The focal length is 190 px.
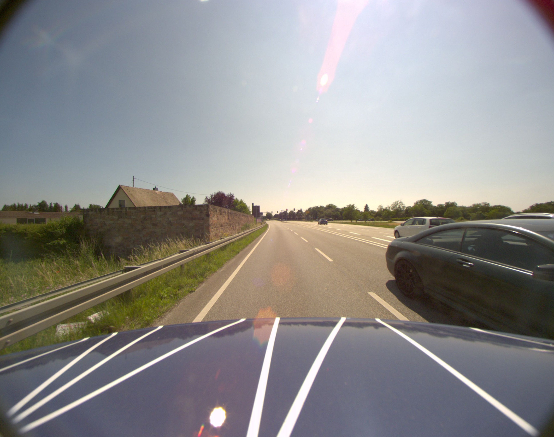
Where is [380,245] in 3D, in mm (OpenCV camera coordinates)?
(2490, 589, 4716)

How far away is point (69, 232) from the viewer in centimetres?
1145

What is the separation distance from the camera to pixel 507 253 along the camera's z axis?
9.77 feet

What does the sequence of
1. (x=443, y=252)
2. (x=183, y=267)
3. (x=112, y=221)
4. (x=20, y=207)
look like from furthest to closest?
(x=20, y=207), (x=112, y=221), (x=183, y=267), (x=443, y=252)

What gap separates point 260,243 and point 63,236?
37.4 feet

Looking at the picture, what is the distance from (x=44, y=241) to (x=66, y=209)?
219ft

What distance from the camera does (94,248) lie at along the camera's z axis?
11.1 metres

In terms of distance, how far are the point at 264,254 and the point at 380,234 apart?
1420 cm

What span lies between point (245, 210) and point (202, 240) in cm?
2293

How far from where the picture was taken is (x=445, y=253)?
115 inches

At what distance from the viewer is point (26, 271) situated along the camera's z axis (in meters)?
8.80

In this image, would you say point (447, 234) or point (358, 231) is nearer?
point (447, 234)

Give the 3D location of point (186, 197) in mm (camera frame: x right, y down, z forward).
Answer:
(-18980, -4785, 40199)

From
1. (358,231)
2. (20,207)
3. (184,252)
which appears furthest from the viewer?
(20,207)

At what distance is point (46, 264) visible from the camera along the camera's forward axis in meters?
9.75

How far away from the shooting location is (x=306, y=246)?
36.9 ft

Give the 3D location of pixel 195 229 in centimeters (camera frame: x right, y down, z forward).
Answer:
(-415, 45, 977)

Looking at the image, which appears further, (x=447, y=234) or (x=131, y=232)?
(x=131, y=232)

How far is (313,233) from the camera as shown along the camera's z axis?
2041 centimetres

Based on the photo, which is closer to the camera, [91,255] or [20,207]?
[91,255]

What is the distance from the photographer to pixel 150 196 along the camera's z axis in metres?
34.5

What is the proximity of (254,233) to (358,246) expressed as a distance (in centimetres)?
1097

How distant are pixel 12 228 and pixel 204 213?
14396mm
